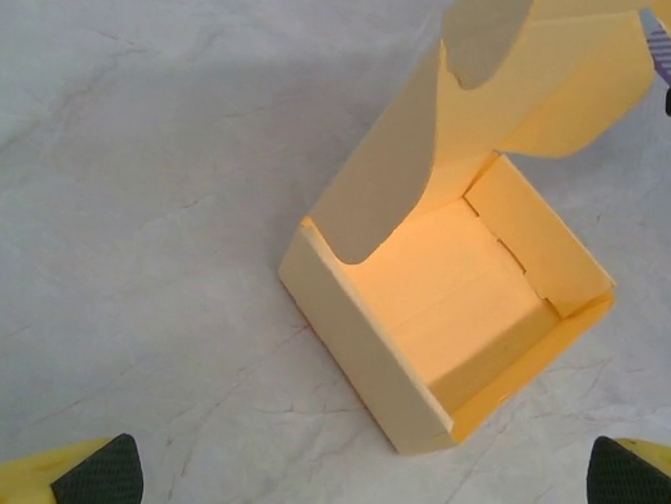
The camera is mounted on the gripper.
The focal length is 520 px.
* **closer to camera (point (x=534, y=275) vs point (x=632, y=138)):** point (x=534, y=275)
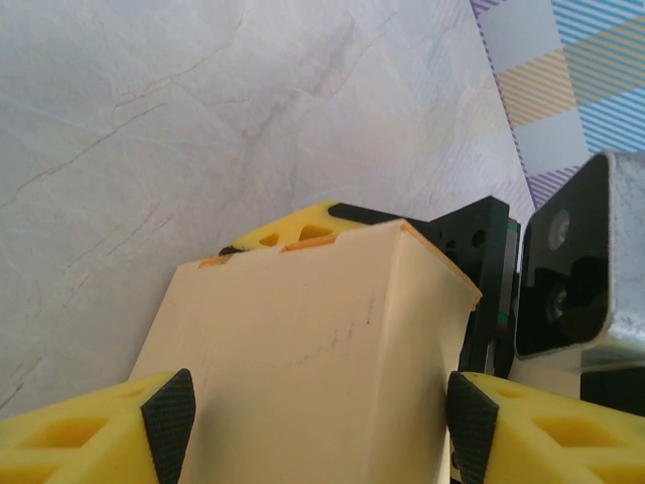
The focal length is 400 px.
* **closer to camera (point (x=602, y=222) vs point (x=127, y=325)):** point (x=602, y=222)
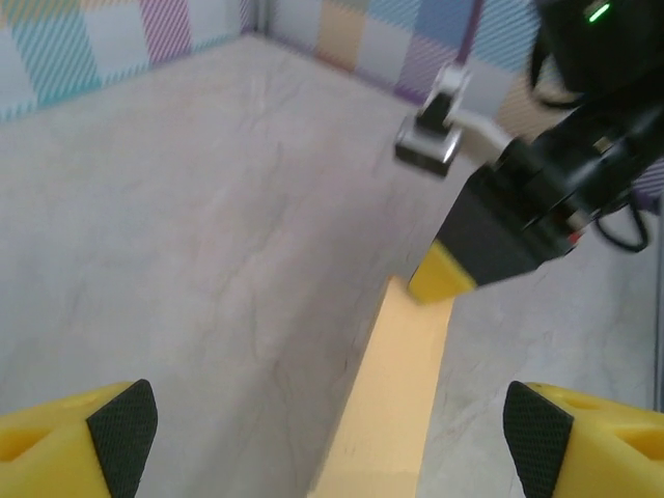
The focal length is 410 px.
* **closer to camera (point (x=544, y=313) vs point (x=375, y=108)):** point (x=544, y=313)
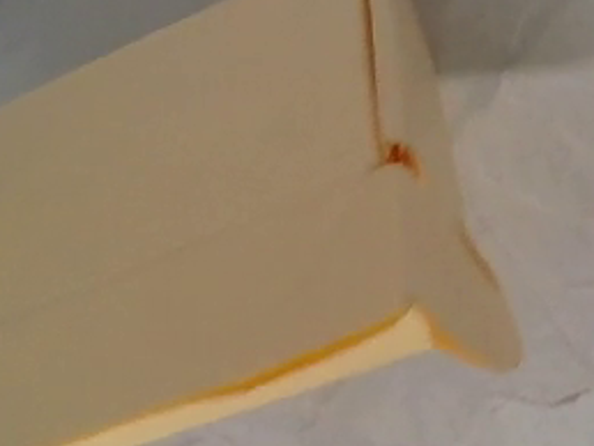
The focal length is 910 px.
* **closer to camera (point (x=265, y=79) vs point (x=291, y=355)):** point (x=291, y=355)
